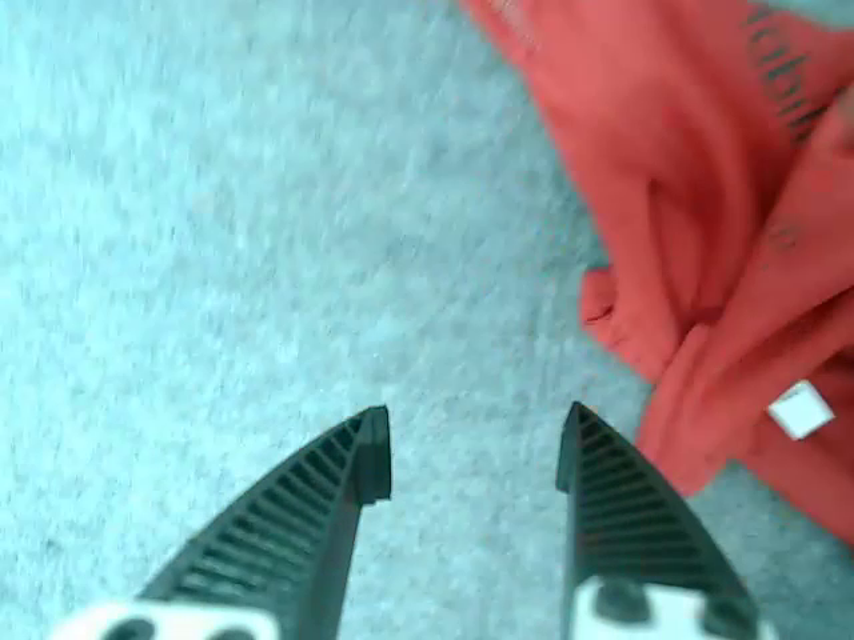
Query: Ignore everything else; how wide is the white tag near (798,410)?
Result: Around 19 mm, I'd say.
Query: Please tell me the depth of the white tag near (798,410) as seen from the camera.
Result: I'd say 239 mm.
